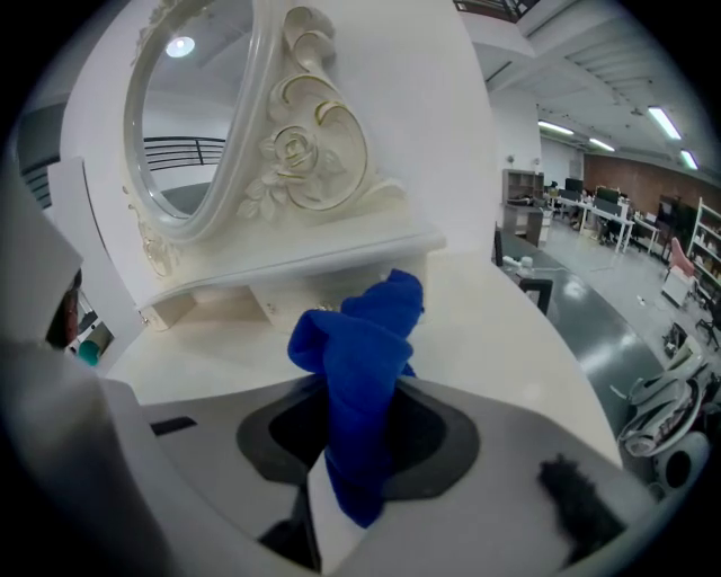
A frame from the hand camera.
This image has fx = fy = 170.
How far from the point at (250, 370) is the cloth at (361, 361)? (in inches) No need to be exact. 6
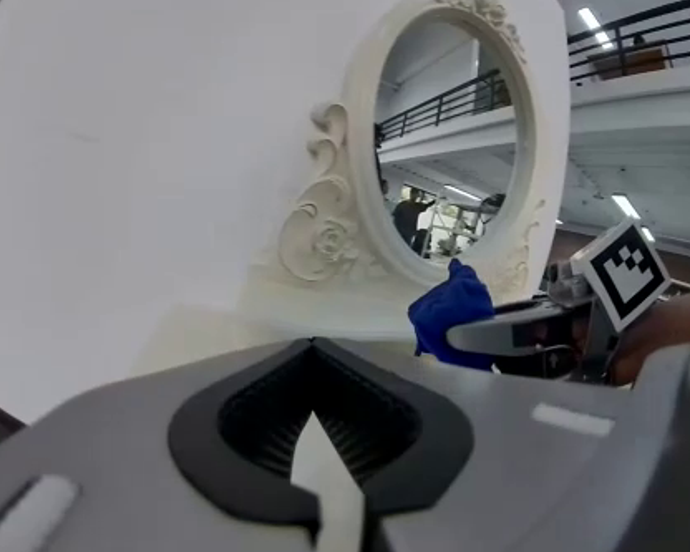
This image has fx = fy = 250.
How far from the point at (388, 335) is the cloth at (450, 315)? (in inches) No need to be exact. 6
